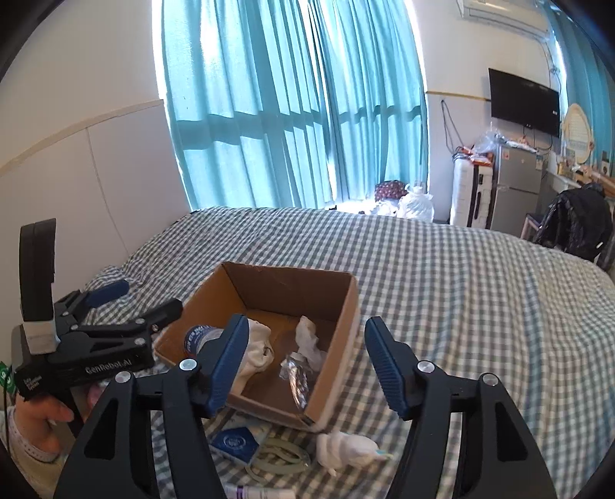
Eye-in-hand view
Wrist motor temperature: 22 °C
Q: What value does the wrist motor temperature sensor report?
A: 22 °C
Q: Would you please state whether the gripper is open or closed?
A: Open
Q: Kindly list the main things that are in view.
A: Box, patterned cloth, curtains, wall-mounted screen, refrigerator, mirror, gripper fingers
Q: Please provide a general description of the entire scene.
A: The photo shows a room in which an open brown box rests on a patterned cloth, with several small items inside it and in front of it. Black gripper fingers appear in the foreground, and a hand is visible holding a black device at the left. Light-coloured walls, curtains and household furnishings fill the background.
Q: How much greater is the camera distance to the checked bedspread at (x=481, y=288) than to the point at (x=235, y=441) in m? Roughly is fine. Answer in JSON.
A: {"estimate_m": 0.12}
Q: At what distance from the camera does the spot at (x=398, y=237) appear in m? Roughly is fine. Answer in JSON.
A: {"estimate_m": 0.48}
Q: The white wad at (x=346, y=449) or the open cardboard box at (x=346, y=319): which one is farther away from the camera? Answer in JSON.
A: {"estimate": "open cardboard box"}
